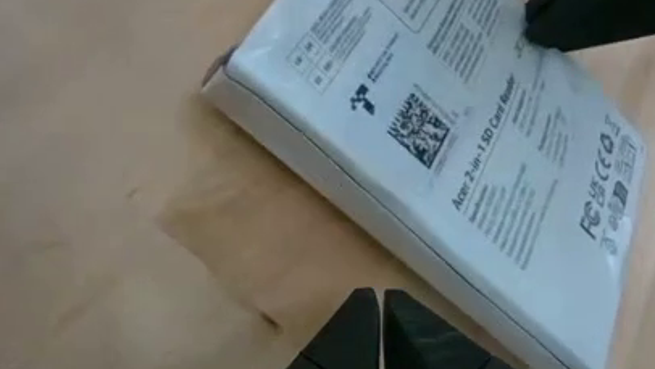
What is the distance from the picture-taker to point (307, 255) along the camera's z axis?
0.418ft

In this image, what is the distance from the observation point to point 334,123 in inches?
4.39

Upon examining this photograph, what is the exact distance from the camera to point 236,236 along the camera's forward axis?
0.119 meters

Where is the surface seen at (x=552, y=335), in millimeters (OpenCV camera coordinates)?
(57, 38, 128)

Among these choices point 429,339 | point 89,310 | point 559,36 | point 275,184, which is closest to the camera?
point 429,339

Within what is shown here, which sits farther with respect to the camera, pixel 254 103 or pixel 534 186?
pixel 534 186

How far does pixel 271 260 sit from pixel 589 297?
8.7 centimetres

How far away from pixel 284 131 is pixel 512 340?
7.9 cm

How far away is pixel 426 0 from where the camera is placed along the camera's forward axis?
0.138 metres

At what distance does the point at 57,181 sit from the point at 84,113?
0.016 meters

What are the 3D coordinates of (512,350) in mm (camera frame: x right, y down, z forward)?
(48, 43, 133)

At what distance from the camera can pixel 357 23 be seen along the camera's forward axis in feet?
0.403

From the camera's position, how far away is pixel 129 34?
0.122m

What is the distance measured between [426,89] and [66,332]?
95 millimetres

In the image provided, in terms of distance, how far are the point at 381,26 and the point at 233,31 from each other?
0.120ft

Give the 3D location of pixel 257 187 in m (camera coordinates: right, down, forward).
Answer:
(-0.017, 0.001, 0.124)

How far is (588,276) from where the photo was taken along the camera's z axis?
141 millimetres

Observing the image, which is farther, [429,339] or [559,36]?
[559,36]

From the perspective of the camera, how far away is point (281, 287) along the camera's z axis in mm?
123

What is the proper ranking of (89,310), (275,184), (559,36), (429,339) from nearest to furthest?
(429,339)
(89,310)
(275,184)
(559,36)

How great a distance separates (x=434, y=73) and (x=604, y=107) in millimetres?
73

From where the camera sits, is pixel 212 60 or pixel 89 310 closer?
pixel 89 310

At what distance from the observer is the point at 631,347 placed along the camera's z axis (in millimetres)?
171
